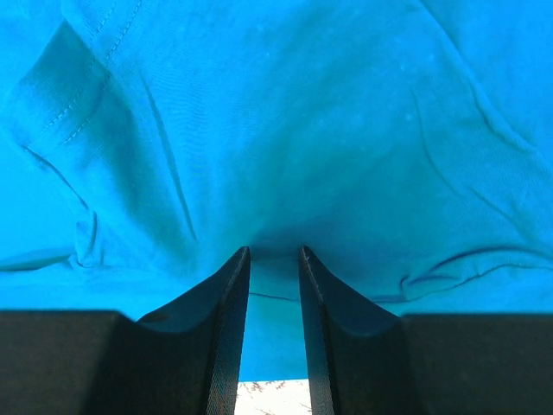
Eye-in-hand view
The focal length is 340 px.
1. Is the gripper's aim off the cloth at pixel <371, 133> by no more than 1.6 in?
no
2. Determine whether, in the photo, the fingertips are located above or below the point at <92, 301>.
above
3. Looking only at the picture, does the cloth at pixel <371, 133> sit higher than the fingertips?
yes
